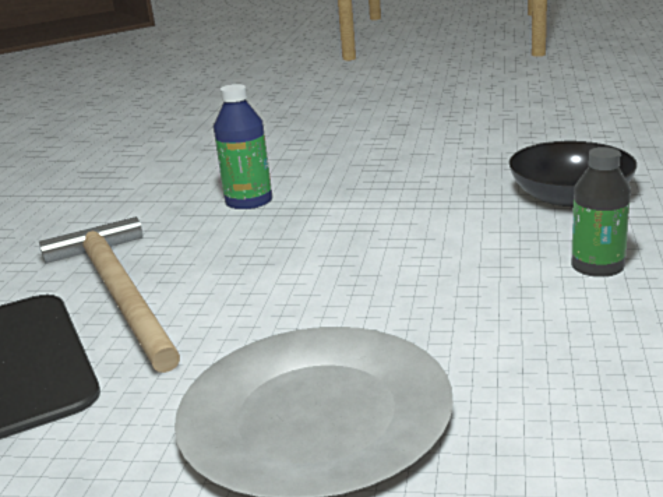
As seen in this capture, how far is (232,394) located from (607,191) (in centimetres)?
40.3

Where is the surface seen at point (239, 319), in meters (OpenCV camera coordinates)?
(-0.089, 0.069, 0.837)

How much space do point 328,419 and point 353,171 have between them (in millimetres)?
546

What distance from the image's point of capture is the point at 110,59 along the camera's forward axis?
73.31 inches

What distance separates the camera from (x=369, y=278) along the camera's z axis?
88.6 centimetres

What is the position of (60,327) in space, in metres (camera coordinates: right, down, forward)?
(-0.258, 0.075, 0.834)

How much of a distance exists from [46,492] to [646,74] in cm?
123.1

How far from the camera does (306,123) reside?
136.6 centimetres

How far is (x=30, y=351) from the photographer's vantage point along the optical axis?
0.801 metres

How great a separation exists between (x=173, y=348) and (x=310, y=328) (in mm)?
122

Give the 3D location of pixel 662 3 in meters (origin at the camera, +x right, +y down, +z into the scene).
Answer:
(0.801, -0.594, 1.987)

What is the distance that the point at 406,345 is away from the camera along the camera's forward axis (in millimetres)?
742

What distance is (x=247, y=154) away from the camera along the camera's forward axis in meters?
1.044

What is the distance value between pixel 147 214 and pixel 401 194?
1.054 ft

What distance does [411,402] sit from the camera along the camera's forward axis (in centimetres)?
67.6

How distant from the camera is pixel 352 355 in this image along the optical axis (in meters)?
0.746

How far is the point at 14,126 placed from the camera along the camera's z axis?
1472 mm
